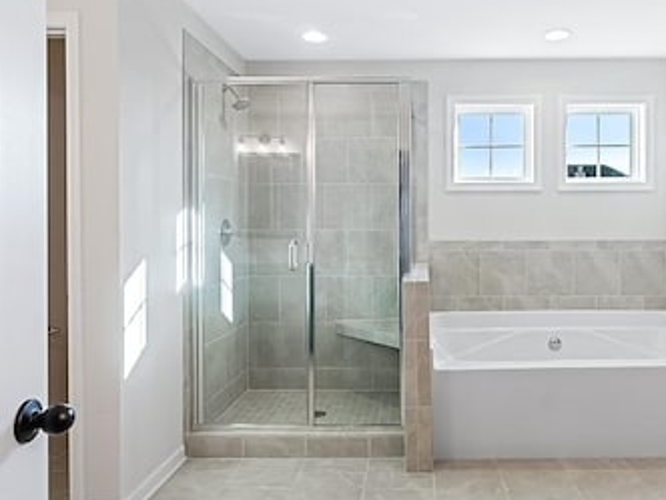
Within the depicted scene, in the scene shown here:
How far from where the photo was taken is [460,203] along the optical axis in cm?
456

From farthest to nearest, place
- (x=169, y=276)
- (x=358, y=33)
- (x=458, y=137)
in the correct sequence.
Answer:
(x=458, y=137) > (x=358, y=33) > (x=169, y=276)

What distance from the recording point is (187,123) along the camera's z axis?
350 cm

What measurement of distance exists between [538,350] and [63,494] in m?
2.88

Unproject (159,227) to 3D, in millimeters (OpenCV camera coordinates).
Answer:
(-801, -106, 3137)

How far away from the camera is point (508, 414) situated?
319cm

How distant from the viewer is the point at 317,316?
3814 mm

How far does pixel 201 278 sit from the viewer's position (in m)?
3.65

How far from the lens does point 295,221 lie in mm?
3835

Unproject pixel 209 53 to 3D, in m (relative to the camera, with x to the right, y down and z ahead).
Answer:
(-0.71, -1.16, 3.86)

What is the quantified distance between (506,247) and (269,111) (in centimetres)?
193

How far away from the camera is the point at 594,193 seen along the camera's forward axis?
4.42 meters

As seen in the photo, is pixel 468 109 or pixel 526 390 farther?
pixel 468 109

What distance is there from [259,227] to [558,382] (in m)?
1.95

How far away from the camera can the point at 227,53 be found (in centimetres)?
424

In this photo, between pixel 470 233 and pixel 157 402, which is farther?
pixel 470 233

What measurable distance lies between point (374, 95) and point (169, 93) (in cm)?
119

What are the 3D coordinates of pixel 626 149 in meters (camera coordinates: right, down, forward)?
(2.18, -0.74, 4.45)

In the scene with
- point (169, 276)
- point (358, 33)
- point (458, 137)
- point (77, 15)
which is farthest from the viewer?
point (458, 137)

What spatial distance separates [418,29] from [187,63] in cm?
134

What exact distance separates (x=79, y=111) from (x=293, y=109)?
1.37 meters

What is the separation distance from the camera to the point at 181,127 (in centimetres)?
343

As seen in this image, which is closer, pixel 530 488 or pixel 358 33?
pixel 530 488
